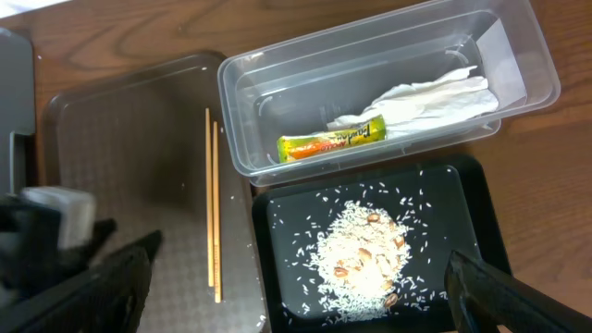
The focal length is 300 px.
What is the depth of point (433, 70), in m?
0.39
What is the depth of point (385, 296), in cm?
35.8
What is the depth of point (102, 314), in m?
0.08
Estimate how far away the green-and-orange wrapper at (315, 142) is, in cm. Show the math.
Actual size ≈ 13.1 cm
Endpoints: (278, 151), (384, 127)
Size in the image = √((384 - 278)² + (151 - 127)²) = 109 px
Depth = focal length · actual size / size in the image = 300 · 13.1 / 109 = 36.1 cm
